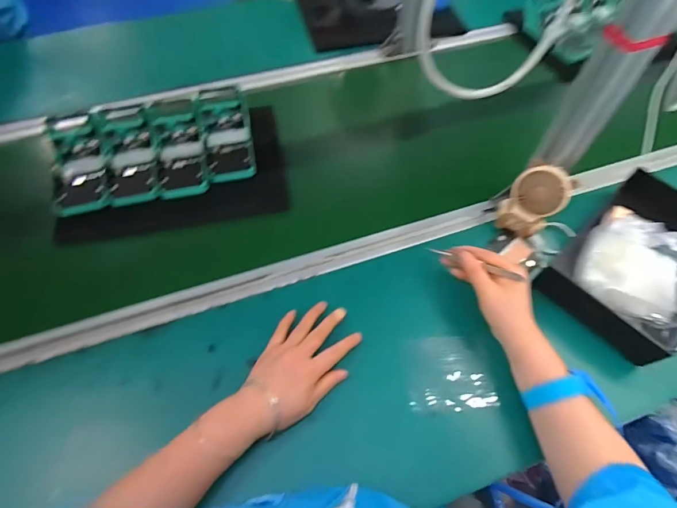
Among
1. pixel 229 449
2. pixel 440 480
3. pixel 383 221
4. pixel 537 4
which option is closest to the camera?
pixel 229 449

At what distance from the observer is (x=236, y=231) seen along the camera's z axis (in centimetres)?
71.9

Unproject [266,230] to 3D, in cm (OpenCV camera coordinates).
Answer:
(-13.9, -4.6, 75.4)

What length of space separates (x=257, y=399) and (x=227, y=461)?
65mm

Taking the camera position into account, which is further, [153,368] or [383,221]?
[383,221]

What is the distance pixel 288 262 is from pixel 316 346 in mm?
130

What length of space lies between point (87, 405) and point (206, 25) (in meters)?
1.216

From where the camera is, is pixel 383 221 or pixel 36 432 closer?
pixel 36 432

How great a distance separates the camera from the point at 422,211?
0.684 metres

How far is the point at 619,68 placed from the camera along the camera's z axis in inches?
16.66

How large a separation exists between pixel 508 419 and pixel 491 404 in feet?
0.077

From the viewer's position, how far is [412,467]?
456 millimetres

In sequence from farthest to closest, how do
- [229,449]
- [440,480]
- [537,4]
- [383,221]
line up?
[537,4], [383,221], [440,480], [229,449]

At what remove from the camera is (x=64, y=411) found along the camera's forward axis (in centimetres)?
47.4

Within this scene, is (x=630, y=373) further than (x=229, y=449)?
Yes

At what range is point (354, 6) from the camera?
906 mm

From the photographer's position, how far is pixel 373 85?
0.847m

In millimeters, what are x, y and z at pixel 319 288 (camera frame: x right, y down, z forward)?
(-25, 46, 525)

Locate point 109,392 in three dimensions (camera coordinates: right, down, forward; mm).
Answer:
(-277, 168, 470)

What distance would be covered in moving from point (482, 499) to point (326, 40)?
2.980 feet

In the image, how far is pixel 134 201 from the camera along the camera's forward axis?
602mm

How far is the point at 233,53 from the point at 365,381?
1.239 m

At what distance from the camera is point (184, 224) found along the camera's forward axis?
661 millimetres
